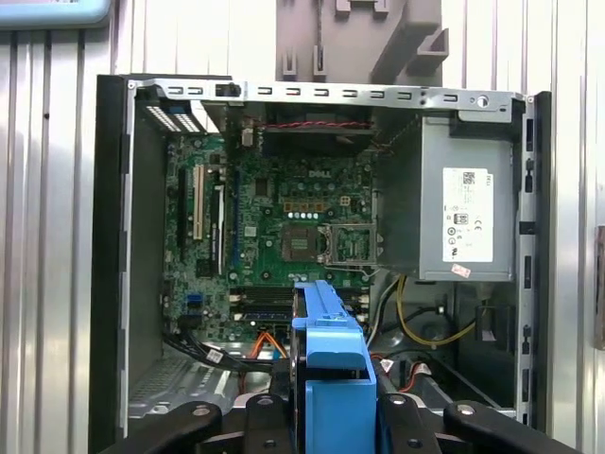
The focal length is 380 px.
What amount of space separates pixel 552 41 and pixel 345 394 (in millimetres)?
569

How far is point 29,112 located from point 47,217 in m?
0.131

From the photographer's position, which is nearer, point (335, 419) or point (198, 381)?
point (335, 419)

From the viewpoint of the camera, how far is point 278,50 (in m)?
0.461

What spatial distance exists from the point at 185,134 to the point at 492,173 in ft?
1.071

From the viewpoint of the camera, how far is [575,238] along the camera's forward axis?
0.480 meters

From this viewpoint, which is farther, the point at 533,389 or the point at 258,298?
the point at 258,298

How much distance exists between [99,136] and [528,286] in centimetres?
35.8

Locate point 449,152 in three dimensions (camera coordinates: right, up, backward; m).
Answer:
(0.124, 0.065, -0.311)

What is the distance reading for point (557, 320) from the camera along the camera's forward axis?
47.8 centimetres

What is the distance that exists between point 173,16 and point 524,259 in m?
0.476

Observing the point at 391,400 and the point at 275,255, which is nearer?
the point at 391,400

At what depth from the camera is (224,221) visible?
1.225 ft

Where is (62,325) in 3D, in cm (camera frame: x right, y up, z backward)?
(-28.9, -11.5, -45.2)

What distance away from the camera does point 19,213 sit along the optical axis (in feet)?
1.485

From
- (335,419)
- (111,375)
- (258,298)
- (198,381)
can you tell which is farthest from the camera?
(258,298)

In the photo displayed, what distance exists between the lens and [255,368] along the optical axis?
382 mm

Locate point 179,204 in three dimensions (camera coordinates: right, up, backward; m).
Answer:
(-0.141, 0.031, -0.436)

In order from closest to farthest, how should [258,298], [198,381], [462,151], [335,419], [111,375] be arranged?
[335,419] < [111,375] < [462,151] < [198,381] < [258,298]

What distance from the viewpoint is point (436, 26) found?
12.93 inches

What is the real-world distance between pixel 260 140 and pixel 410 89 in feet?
0.645

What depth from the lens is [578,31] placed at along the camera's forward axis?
48.3cm

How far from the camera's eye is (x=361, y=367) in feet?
0.377
